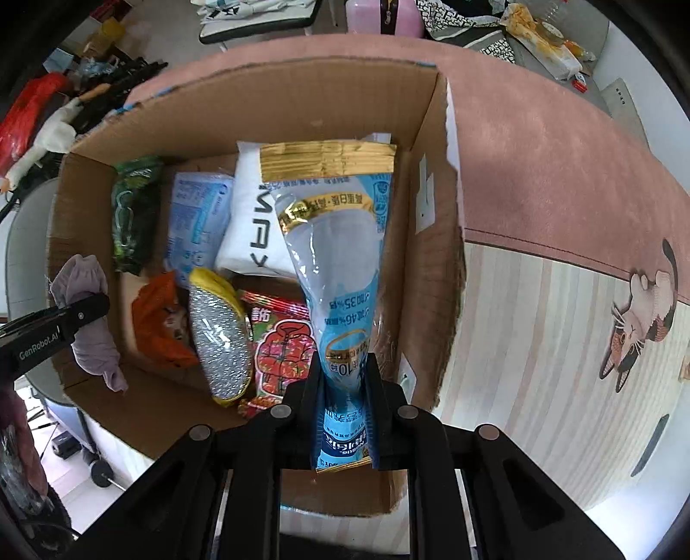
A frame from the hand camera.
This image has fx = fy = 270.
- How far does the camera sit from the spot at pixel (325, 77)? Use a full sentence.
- The camera sees the spot at pixel (325, 77) at a depth of 111 millimetres.
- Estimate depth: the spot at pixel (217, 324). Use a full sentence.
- The scene depth at the spot at pixel (217, 324) is 170 millimetres.
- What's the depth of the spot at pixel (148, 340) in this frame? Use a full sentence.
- Along the camera's viewing axis, the spot at pixel (148, 340) is 177 millimetres out.
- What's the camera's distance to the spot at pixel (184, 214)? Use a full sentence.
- Measured from the camera, the spot at pixel (184, 214) is 182 millimetres away.
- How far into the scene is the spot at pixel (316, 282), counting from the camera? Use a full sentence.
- The distance between the lens and the spot at pixel (316, 282) is 75 millimetres.
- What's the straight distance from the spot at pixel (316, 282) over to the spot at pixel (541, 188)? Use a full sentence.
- The Euclidean distance from the spot at pixel (316, 282) to the spot at pixel (541, 188) measures 248 millimetres.
